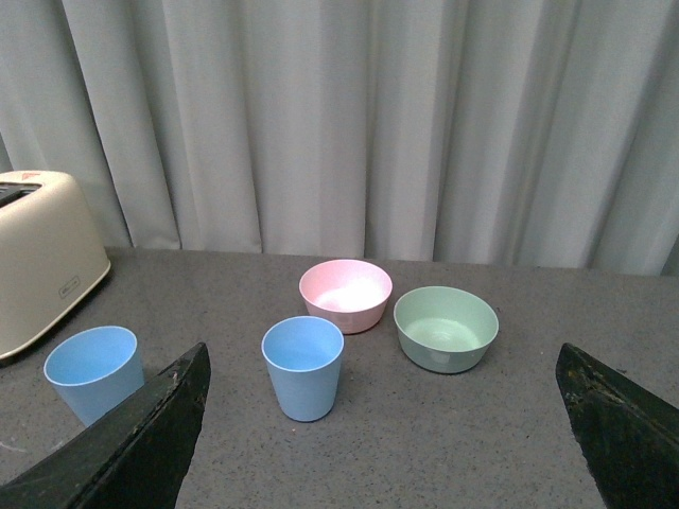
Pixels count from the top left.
(1) Pixel (x=110, y=69) closer than pixel (x=319, y=358)?
Solution: nope
(2) Between pixel (x=98, y=478) and pixel (x=226, y=24), which is nearer the lens?
Solution: pixel (x=98, y=478)
(3) How far apart, point to point, are pixel (x=261, y=301) and pixel (x=110, y=69)? Use mm.
Solution: approximately 367 mm
(4) Please tell me the depth of pixel (x=307, y=138) as seen from the camera. Use mm.
Solution: approximately 602 mm
(5) How far is pixel (x=98, y=478) to pixel (x=579, y=330)? Use mm.
Solution: approximately 595 mm
